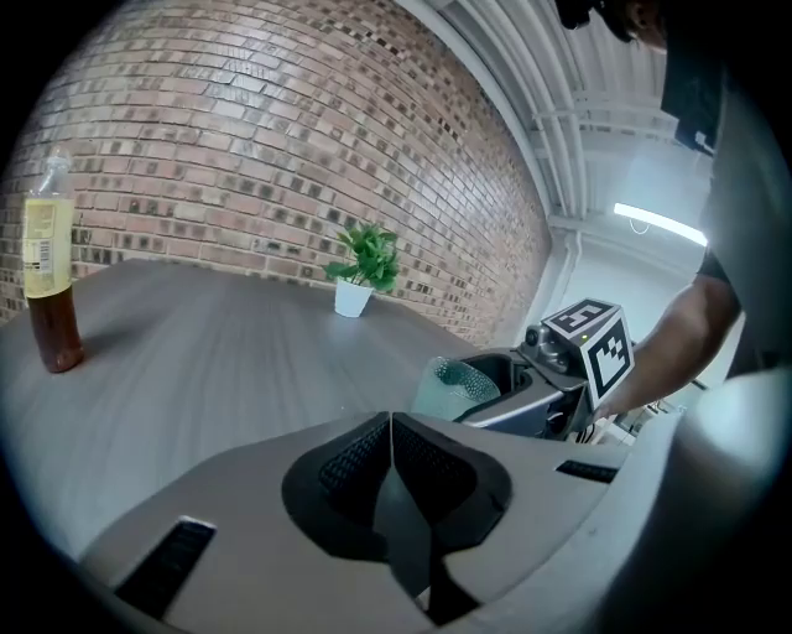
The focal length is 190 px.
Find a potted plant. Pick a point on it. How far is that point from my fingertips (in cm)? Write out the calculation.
Where the fingertips would meet: pixel (405, 402), depth: about 11.0 cm
Potted plant: pixel (373, 248), depth: about 45.7 cm
Forward = object depth - fingertip depth = 45.7 - 11.0 = 34.7 cm
Right of the fingertips: about -5.8 cm
Down from the fingertips: about -22.7 cm
Total distance = sqrt(forward^2 + right^2 + down^2) = sqrt(34.7^2 + (-5.8)^2 + (-22.7)^2) = 41.9 cm
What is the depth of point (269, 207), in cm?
50.9
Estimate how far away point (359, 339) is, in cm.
41.2
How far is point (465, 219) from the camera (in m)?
1.068
